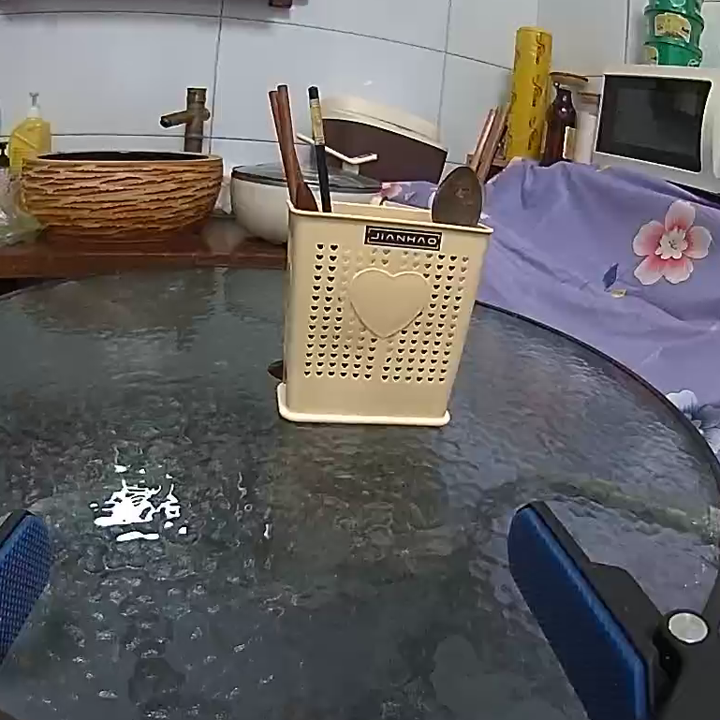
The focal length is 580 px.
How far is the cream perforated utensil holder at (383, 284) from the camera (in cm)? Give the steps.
Actual size ≈ 13.3 cm
Edge pixels: (286, 309), (468, 321)
Size in the image = sqrt((468 - 286)^2 + (321 - 309)^2) = 182 px
Distance from the camera = focal length * actual size / size in the image = 580 * 13.3 / 182 = 42.4 cm
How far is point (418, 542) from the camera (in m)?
0.309
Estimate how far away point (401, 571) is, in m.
0.285
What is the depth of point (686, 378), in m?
0.656
